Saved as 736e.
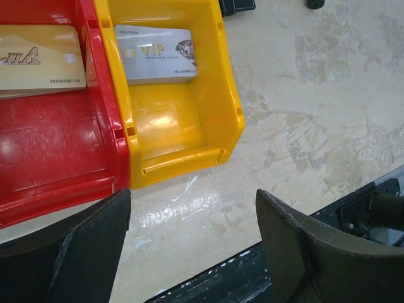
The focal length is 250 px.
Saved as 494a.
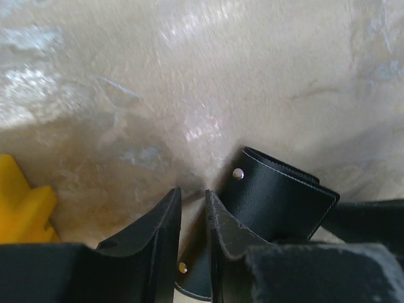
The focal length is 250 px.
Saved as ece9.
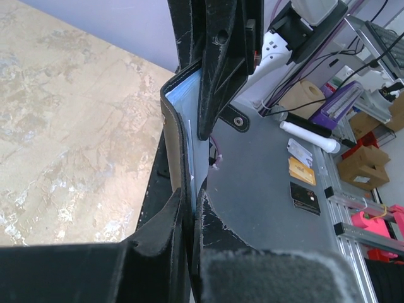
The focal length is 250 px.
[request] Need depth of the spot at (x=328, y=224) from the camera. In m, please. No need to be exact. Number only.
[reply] 0.66
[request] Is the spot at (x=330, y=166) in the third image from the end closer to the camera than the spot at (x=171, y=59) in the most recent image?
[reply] yes
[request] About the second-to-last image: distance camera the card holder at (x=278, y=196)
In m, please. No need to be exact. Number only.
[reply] 0.15
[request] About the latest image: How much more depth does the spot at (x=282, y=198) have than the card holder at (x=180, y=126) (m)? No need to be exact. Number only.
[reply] 0.50
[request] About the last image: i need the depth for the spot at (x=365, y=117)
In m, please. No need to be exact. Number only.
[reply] 2.18
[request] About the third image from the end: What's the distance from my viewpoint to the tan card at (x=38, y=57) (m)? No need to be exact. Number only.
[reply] 0.22
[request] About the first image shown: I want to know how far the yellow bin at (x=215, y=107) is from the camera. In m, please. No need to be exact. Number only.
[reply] 0.28
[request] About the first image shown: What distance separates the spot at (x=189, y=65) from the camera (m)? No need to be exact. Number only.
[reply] 0.28
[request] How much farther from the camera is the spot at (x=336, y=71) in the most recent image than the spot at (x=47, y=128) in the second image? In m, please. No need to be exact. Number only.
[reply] 0.66
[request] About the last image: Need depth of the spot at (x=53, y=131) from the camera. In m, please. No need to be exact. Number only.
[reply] 0.46
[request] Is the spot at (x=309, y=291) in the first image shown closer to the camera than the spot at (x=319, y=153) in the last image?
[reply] yes
